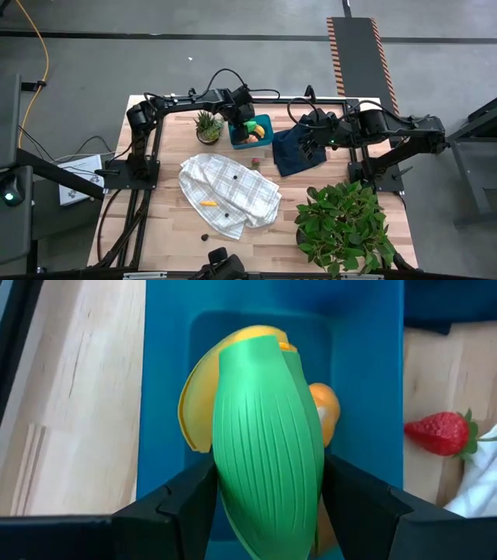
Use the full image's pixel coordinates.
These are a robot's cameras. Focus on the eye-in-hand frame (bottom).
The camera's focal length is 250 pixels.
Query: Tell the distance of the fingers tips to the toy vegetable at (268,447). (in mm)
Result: Approx. 29mm
